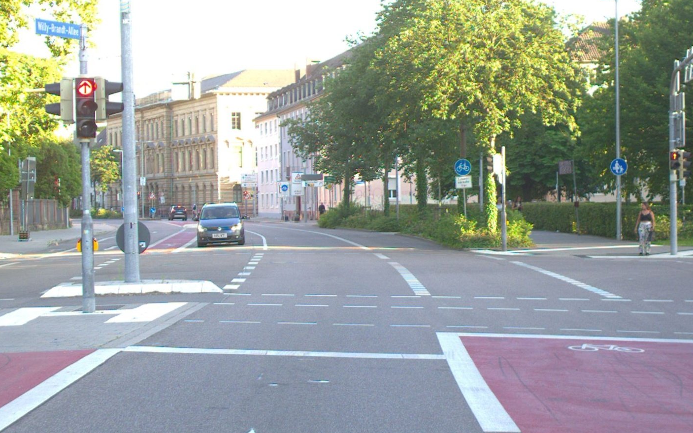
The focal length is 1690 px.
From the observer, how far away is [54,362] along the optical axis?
51.6 feet

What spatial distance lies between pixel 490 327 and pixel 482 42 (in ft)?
120

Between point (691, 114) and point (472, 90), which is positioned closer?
point (691, 114)

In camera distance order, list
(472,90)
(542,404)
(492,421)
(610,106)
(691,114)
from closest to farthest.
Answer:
1. (492,421)
2. (542,404)
3. (691,114)
4. (472,90)
5. (610,106)

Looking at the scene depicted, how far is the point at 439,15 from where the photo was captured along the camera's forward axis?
55037 mm

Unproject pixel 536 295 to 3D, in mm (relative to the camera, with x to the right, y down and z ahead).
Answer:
(3271, 1354, 29152)

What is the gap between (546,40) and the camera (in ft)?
178

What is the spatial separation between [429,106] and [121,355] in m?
42.7

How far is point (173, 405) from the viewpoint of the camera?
12.4 m

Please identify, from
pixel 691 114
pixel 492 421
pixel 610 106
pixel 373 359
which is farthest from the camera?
pixel 610 106

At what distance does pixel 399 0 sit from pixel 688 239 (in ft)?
58.7

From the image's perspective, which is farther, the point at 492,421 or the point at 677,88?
the point at 677,88

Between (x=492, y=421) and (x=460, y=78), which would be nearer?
(x=492, y=421)

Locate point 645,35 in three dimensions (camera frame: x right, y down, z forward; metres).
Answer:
(11.85, -7.10, 66.95)

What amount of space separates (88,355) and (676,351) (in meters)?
6.44

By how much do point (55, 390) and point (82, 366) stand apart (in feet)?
6.00

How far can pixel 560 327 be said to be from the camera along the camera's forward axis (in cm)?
2157

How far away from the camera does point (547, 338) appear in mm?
19693

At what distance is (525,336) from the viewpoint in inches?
768

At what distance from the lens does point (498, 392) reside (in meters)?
13.8

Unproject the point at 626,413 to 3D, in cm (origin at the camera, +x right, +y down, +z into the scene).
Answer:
(210, 147, 1265)

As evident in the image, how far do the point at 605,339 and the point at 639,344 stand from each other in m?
0.62

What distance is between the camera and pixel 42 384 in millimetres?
13897
